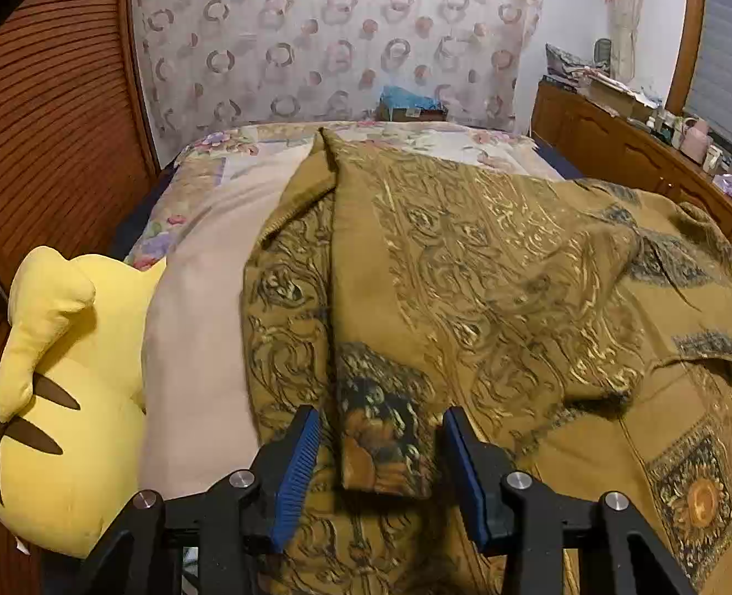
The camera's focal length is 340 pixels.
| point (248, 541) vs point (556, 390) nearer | Point (248, 541) |
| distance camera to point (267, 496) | 69 mm |
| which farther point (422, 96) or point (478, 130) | Point (422, 96) |
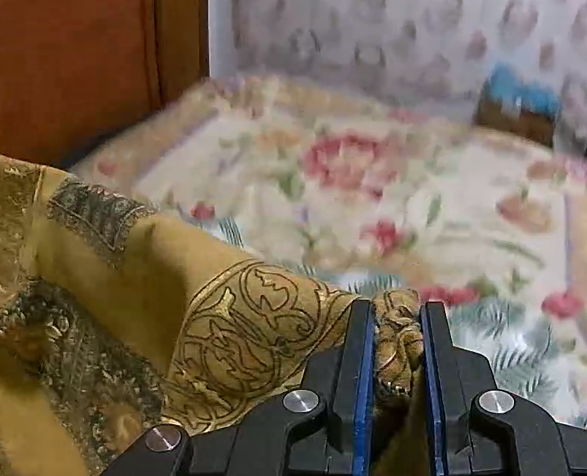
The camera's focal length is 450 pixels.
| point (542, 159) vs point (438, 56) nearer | Point (542, 159) |
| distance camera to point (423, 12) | 1659 mm |
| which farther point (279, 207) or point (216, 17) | Point (216, 17) |
